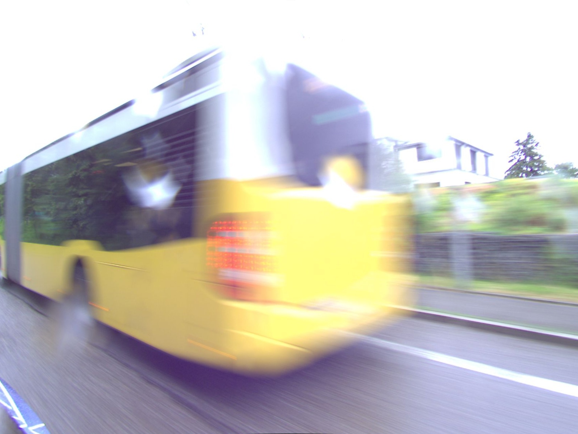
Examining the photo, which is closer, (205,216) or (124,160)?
(205,216)

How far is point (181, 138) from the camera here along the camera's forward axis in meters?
3.03

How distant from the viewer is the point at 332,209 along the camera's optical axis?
6.59ft

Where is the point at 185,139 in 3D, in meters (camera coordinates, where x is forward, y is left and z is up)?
(2.99, 0.85, 0.63)

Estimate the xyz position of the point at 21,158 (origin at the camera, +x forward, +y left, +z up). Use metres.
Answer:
(7.19, 5.29, 1.11)

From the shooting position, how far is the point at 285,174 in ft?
6.81

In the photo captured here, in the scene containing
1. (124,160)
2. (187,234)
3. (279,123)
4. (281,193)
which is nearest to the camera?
(281,193)

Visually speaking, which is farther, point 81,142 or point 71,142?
point 71,142

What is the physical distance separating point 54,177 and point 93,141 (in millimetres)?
1703

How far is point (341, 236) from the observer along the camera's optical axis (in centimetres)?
204

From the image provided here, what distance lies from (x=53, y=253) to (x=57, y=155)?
146cm

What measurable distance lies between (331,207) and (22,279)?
7342mm

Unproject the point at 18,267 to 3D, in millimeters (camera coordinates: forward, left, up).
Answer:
(7235, 5371, -971)

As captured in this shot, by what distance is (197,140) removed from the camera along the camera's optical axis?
9.79 feet

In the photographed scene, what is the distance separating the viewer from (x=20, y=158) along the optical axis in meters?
7.18

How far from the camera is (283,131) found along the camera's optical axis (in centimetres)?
233

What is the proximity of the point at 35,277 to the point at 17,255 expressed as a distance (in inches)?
58.9

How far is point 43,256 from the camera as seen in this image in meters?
5.87

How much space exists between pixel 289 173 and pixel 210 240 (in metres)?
3.32

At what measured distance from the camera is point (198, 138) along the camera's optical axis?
301 centimetres

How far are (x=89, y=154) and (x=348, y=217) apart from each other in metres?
3.90

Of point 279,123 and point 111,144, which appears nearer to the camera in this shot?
point 279,123

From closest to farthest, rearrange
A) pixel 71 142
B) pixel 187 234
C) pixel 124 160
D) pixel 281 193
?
1. pixel 281 193
2. pixel 187 234
3. pixel 71 142
4. pixel 124 160
